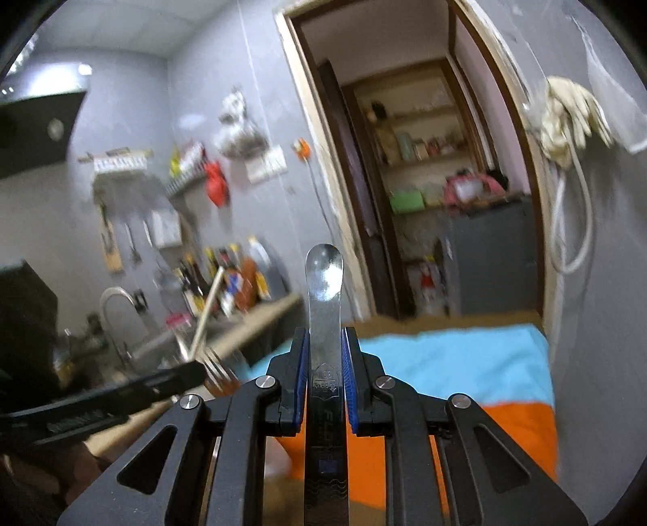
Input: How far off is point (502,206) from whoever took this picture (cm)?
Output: 87.8cm
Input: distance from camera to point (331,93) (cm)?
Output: 130.2cm
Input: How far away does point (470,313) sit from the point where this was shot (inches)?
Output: 41.1in
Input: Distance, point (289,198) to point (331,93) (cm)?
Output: 99.8cm
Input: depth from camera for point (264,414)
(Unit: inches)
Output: 2.7in
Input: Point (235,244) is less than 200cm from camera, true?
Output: Yep
